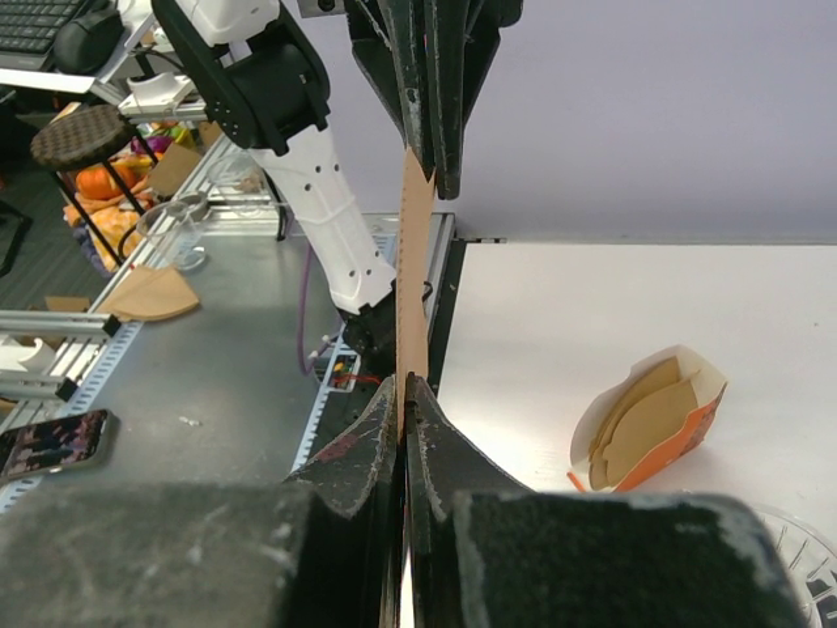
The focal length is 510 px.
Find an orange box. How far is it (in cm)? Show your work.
Pixel: (651, 418)
Opposite edges: (576, 484), (710, 365)
Size in the image = √((710 - 576)² + (484 - 365)²) = 179 px
Physical size ≈ 18.3 cm
Depth = focal length · physical size / size in the image = 510 · 18.3 / 179 = 52.1 cm
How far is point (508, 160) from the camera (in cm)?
77.2
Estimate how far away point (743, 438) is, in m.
0.550
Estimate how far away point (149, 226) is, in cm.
99.2
